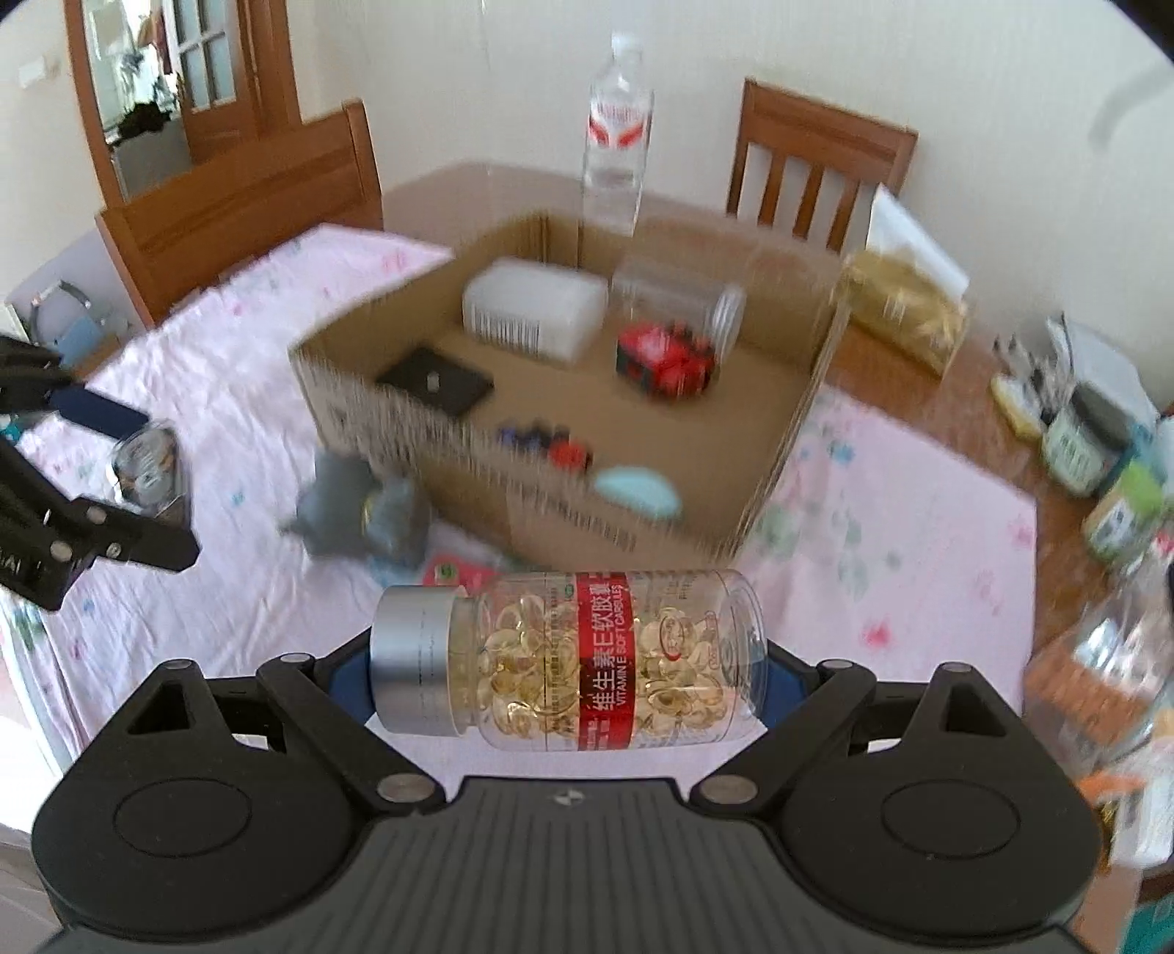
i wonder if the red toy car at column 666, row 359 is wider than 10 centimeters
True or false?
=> false
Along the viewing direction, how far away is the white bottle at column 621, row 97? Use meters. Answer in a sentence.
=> In camera coordinates, the white bottle at column 621, row 97 has a depth of 0.407 meters.
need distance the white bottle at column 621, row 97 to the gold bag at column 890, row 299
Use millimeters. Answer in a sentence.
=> The 3D distance between the white bottle at column 621, row 97 and the gold bag at column 890, row 299 comes to 310 millimeters.
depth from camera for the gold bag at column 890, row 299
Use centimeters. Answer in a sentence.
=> The distance between the lens and the gold bag at column 890, row 299 is 40.5 centimeters.
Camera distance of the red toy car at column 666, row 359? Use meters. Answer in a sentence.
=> From where the picture was taken, the red toy car at column 666, row 359 is about 0.318 meters away.
